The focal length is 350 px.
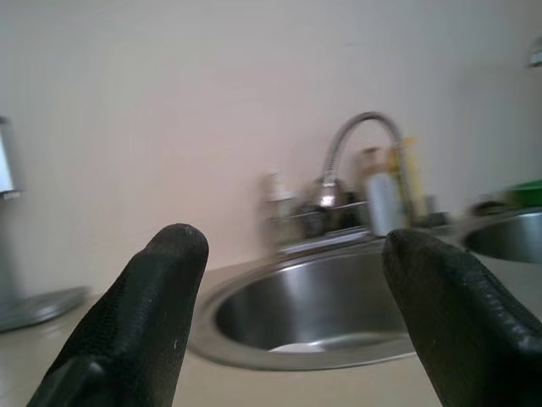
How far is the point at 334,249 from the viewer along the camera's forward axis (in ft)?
2.328

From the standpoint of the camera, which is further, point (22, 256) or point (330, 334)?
point (22, 256)

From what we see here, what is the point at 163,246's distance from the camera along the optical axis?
82mm

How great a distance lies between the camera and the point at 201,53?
791mm

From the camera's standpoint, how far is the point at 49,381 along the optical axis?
0.055 metres

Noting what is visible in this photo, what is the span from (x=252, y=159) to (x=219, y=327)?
413 millimetres

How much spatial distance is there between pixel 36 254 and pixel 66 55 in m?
0.458

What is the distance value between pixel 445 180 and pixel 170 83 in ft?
2.212

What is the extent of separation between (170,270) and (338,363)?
0.858 ft

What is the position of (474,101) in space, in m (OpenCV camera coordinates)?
(0.473, -0.246, 0.815)

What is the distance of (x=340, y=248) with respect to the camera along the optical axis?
709 mm

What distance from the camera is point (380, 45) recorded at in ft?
2.629

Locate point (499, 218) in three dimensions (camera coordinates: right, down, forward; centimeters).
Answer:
(47.2, 2.7, 72.6)

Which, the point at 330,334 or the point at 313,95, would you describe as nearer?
the point at 330,334

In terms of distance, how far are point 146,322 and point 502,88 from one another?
0.991 metres

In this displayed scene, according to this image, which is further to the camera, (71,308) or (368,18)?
(368,18)

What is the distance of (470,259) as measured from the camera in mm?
71

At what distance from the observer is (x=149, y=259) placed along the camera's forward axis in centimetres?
7.4

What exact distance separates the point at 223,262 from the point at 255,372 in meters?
0.484

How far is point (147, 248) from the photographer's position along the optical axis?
81 millimetres

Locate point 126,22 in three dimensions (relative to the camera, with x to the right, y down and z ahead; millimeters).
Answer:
(-340, -420, 790)
